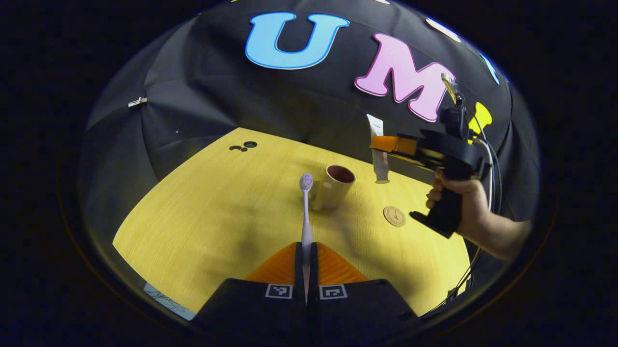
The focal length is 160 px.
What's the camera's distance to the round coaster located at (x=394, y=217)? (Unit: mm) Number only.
413
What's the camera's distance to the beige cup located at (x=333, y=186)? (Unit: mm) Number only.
341
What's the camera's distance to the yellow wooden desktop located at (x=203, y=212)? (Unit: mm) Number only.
275
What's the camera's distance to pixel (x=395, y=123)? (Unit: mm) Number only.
481
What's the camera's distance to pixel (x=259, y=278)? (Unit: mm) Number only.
74
